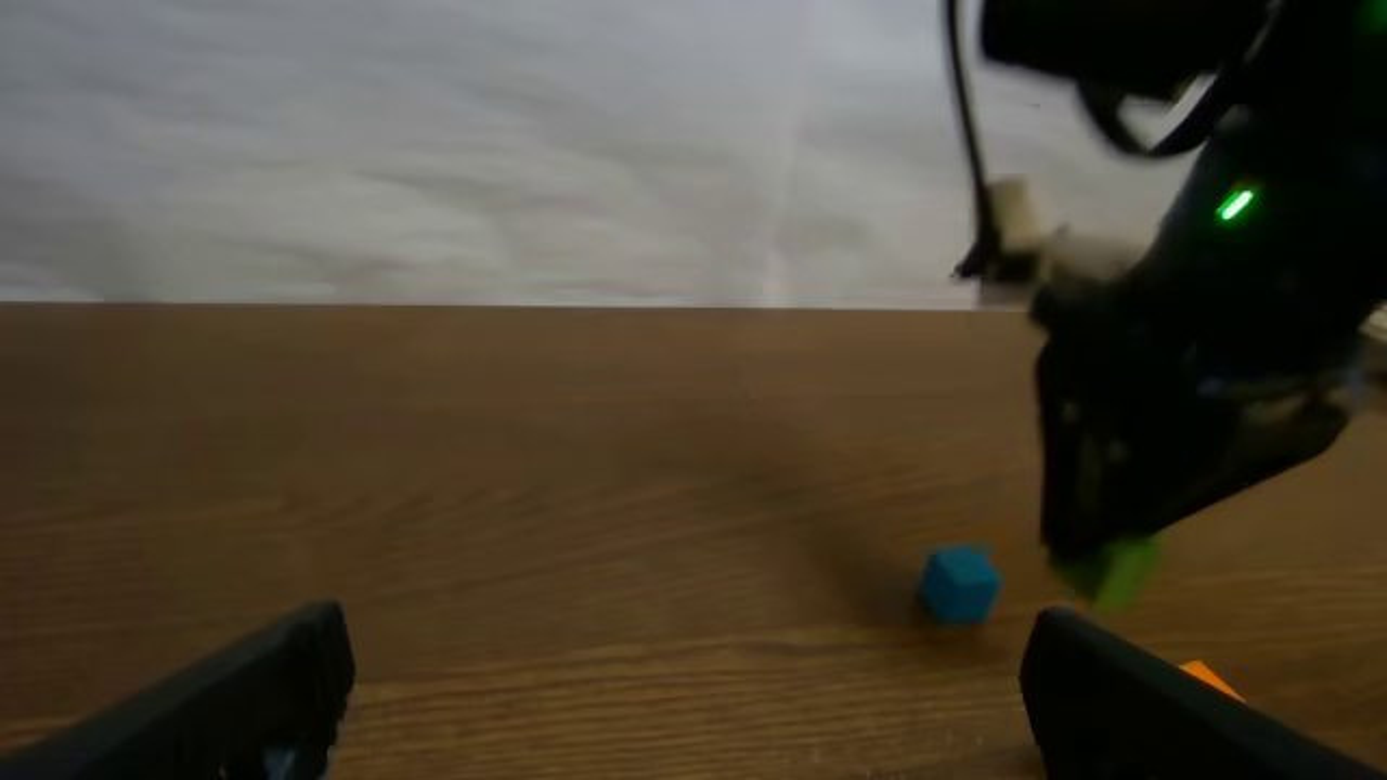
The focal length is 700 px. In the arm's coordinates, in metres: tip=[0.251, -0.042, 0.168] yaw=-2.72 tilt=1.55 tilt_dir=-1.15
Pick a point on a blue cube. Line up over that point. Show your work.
Blue cube: pixel (961, 583)
Going straight down, the gripper lands: below the image
Error right in the image ≈ 0.141 m
Error up in the image ≈ 0.197 m
Image right, in the arm's axes = (cos(yaw), sin(yaw)) = (cos(-2.72), sin(-2.72)) = (-0.912, -0.409)
Image up, in the arm's axes = (-sin(yaw), cos(yaw)) = (0.409, -0.912)
Move = error right · image right + error up · image up = 0.141 · (-0.912, -0.409) + 0.197 · (0.409, -0.912) = (-0.048, -0.237) m
Goal = tip + move = (0.251, -0.042) + (-0.048, -0.237) = (0.203, -0.279) m
Length of the move = √((-0.048)² + (-0.237)²) = 0.242 m
Lined up to begin with (within 0.02 m)? 0.242 ≥ 0.02, so no
